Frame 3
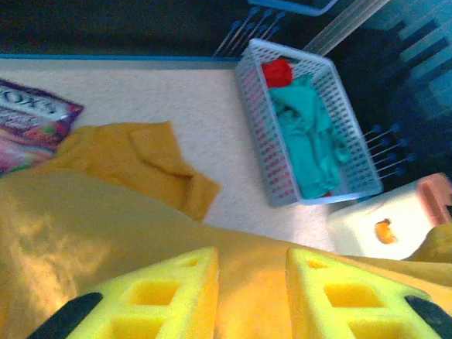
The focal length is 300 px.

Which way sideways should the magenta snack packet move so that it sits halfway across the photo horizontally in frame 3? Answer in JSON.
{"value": "right"}
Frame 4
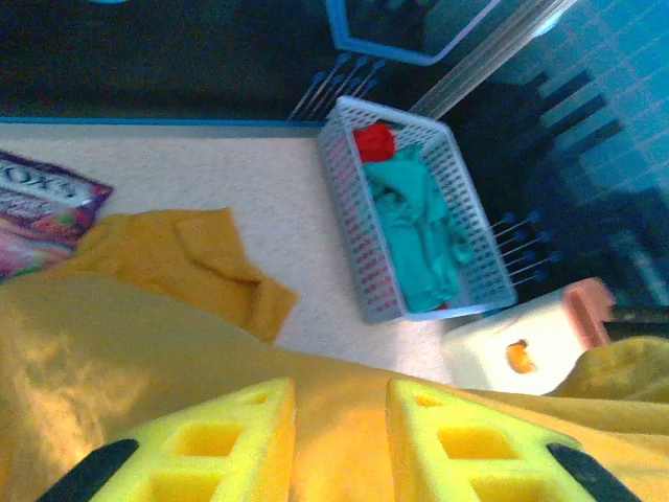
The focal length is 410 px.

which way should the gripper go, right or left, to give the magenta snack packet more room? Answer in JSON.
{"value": "right"}
